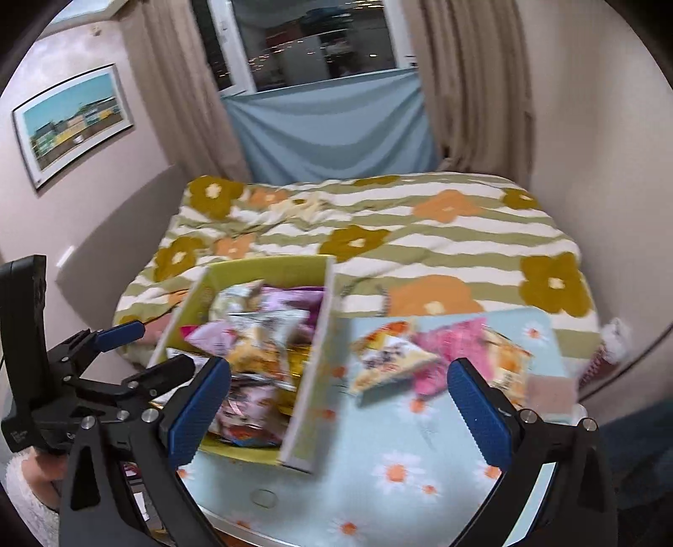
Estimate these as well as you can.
* **closest to lens, the flowered bed at (421, 236) or the daisy-print desk at (379, 455):** daisy-print desk
* **deeper object, pixel (396, 287) vs the yellow-and-white bag at (389, 364):** pixel (396, 287)
* **the loose snack packets at (425, 358) to the yellow-and-white bag at (389, 364) straight line (cm):** 4.5
* **camera range gap pixel (177, 326) over pixel (274, 443) (cm):** 9.5
* **depth order pixel (292, 448) vs pixel (237, 335) - farther:** pixel (237, 335)
